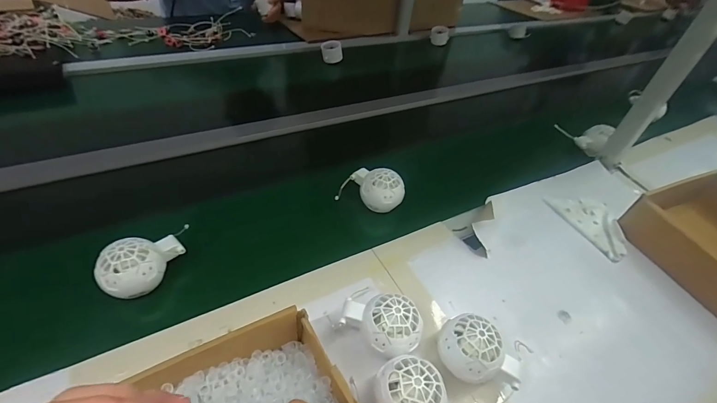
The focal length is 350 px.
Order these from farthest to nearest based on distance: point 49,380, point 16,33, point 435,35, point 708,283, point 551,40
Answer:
1. point 551,40
2. point 435,35
3. point 16,33
4. point 708,283
5. point 49,380

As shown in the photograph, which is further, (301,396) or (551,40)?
(551,40)

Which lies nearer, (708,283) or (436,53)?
(708,283)

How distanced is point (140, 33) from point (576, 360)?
3.534ft

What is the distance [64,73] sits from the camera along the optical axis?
716 millimetres

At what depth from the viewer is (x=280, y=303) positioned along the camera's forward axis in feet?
1.28

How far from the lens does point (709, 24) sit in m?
0.47

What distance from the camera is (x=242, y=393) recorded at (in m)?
0.29

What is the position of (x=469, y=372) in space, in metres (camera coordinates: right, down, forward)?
(0.105, 0.161, 0.328)

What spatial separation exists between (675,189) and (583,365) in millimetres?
447

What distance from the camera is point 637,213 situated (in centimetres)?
50.4

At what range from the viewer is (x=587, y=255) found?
0.48 meters

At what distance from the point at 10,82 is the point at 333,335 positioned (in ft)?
2.65

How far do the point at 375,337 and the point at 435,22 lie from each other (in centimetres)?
111.1

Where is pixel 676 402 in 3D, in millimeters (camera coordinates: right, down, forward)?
(328, 207, 359)

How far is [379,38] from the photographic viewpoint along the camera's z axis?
102.0 centimetres

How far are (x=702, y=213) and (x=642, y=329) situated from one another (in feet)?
1.13

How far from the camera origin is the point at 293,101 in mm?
1194

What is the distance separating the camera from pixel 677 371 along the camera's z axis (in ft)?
1.26

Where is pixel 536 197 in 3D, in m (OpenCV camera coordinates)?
(0.281, -0.007, 0.548)

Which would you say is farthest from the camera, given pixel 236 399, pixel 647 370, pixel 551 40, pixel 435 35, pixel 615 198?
pixel 551 40

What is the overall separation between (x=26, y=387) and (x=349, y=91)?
38.52 inches

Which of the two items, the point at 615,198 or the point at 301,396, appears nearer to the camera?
the point at 301,396
